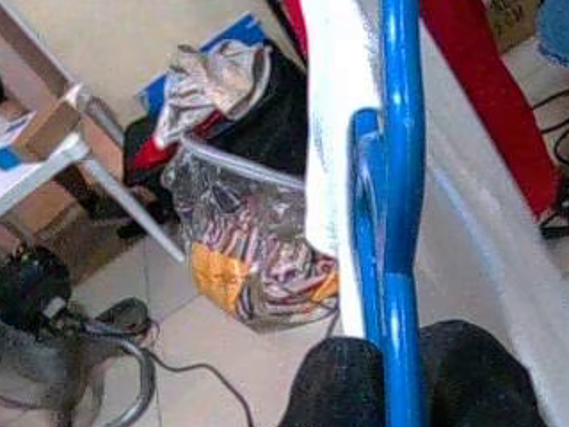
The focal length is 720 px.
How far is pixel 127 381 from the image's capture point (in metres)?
1.438

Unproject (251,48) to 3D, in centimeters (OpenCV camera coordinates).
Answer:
(-6.7, -34.6, 157.3)

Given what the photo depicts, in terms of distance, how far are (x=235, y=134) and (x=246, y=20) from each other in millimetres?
303

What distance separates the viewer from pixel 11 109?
5.510 feet

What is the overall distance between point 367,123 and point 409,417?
7.0cm

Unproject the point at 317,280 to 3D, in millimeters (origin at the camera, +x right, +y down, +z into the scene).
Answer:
(56, 112, 1193)

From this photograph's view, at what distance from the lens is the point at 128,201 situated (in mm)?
1509

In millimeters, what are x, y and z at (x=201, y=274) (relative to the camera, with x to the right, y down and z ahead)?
(-152, 115, 1340)

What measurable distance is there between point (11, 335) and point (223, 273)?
0.429 m

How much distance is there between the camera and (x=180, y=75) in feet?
5.284

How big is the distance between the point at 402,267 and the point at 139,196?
154.4 centimetres

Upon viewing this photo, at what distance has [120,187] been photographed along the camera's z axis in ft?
4.924

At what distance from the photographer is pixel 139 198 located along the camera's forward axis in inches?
62.44

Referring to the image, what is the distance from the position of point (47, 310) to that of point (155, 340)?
0.219 meters

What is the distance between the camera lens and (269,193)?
1231 mm

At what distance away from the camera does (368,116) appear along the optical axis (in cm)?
13.5

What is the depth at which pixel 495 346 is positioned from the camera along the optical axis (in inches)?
3.34
